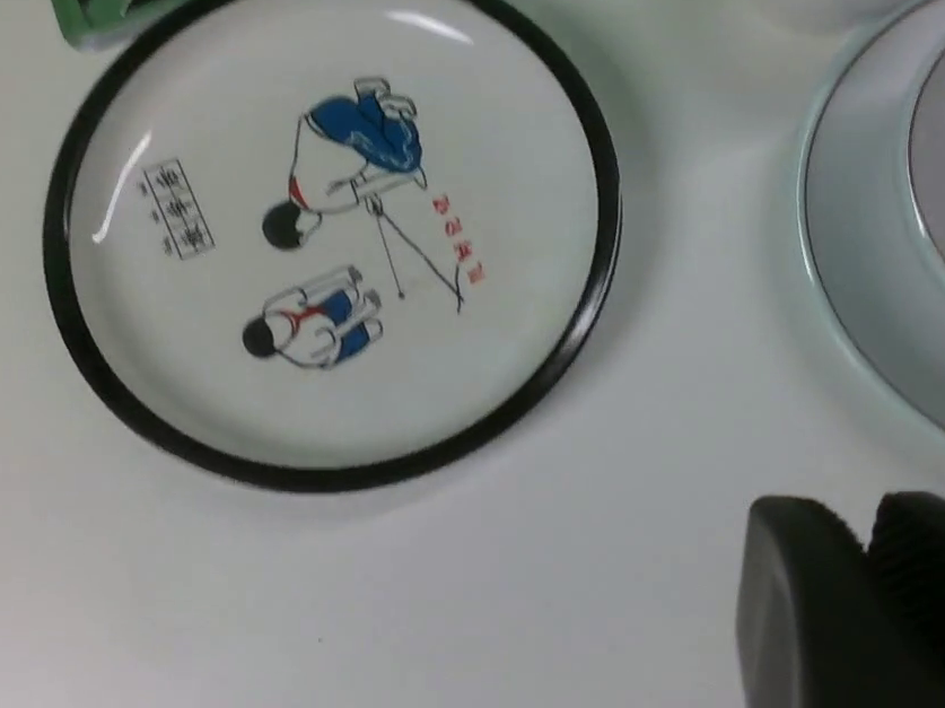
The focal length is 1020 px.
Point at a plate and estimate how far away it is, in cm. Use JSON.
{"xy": [332, 215], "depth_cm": 34.7}
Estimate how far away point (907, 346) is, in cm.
31.8
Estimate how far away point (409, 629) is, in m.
0.318
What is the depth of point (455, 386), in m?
0.329
